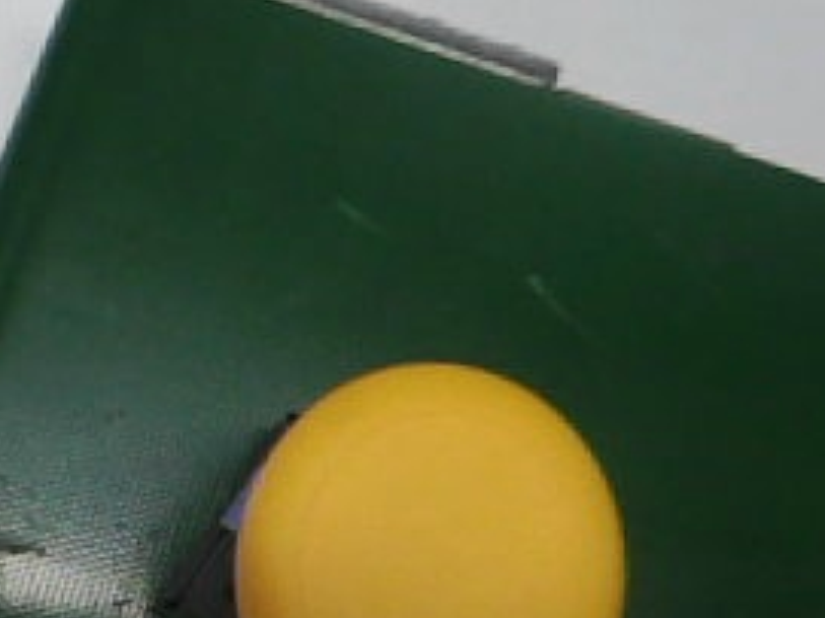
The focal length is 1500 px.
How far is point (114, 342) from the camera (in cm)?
21.6
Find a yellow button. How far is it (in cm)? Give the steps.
Pixel: (430, 540)
Edges: (238, 575), (622, 575)
Span in pixels = 622 − 238 = 384 px
Real span ≈ 3.6 cm
Distance = focal length × real span ÷ span in pixels = 1500 × 3.6 ÷ 384 = 14.1 cm
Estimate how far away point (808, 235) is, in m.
0.245
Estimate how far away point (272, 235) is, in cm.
22.6
